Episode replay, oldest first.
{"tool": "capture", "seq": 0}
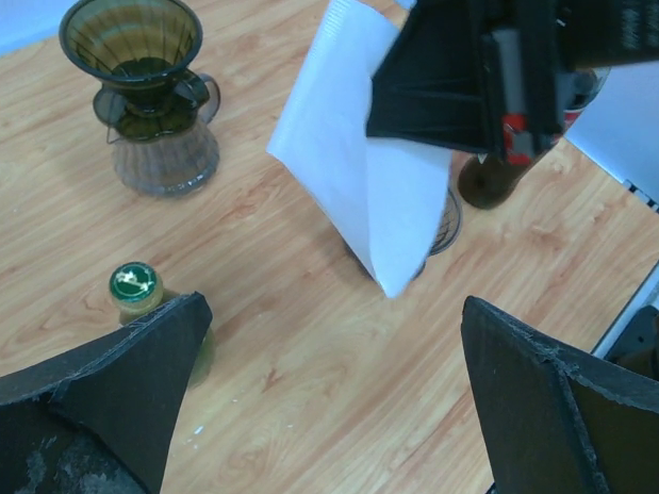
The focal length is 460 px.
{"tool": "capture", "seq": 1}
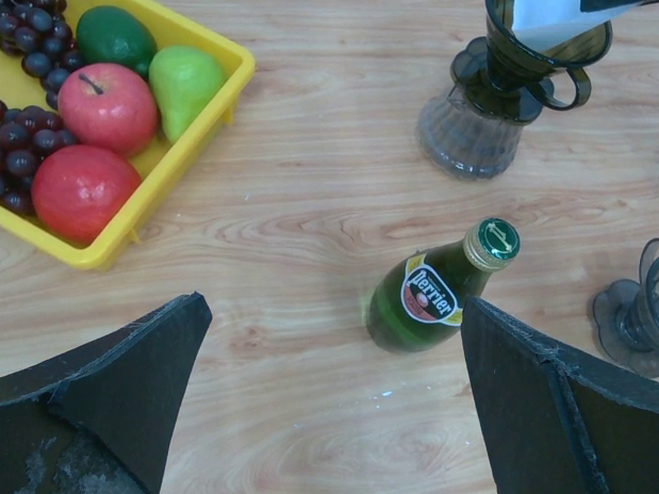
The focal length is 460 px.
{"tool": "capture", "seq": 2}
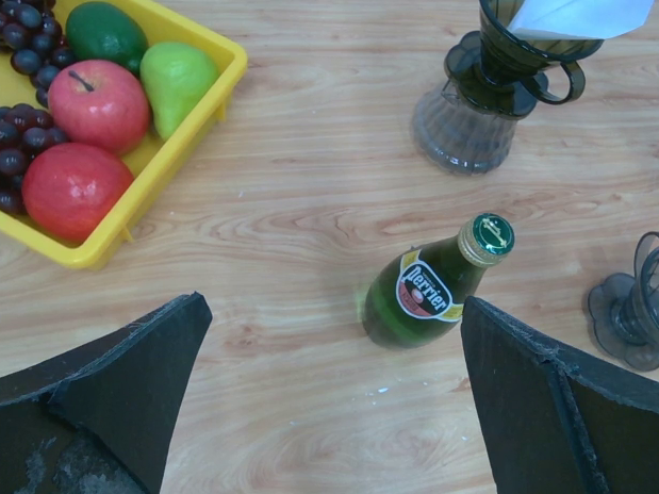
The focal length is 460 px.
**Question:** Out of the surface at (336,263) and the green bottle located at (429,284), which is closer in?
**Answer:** I'd say the green bottle located at (429,284).

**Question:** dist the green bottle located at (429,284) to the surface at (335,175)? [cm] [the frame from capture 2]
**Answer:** About 20.6 cm apart.

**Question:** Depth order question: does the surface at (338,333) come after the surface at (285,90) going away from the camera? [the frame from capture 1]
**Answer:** No.

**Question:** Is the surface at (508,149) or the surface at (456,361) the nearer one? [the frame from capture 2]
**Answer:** Looks like the surface at (456,361).

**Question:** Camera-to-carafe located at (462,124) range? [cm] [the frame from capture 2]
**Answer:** It's about 42.9 cm away.

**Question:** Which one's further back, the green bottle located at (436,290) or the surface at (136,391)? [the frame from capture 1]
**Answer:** The more distant is the green bottle located at (436,290).

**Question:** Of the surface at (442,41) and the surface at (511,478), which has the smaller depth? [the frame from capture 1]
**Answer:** The surface at (511,478) is closer.

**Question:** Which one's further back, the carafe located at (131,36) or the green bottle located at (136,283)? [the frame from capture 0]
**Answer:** The carafe, I'd say.

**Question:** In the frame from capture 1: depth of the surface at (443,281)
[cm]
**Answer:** Maybe 28.4 cm.

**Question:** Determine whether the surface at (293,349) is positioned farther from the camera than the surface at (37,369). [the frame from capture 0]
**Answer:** Yes.

